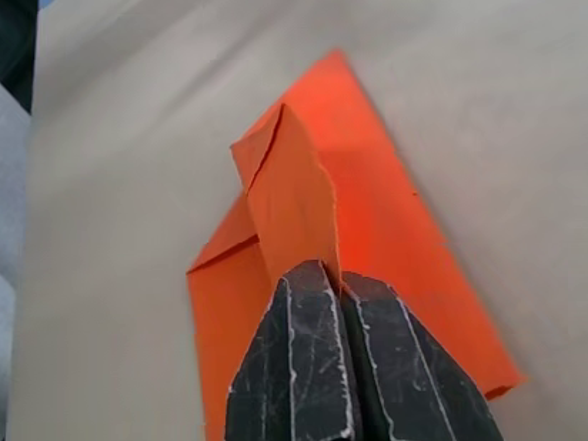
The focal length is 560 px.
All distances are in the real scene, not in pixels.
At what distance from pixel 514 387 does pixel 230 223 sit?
3.62 inches

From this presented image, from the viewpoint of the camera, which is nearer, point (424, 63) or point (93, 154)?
point (424, 63)

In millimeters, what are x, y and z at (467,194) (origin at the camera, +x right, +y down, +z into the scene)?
(39, -6, 126)

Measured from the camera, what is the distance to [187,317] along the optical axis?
15.6cm

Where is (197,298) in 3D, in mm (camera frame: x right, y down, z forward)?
(-27, 22, 155)

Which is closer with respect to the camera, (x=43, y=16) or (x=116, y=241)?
(x=116, y=241)

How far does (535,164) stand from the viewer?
0.399 ft

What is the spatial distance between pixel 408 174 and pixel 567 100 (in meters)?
0.040

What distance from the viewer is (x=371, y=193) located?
0.140 meters

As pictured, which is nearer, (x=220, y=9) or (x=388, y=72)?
(x=388, y=72)

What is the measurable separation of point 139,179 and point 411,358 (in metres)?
0.163

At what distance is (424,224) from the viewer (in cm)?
12.9

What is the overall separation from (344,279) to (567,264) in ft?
0.154

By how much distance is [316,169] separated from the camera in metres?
0.124

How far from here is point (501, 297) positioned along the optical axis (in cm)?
11.0

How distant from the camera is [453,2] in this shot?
16.8 cm

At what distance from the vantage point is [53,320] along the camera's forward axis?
0.606 feet
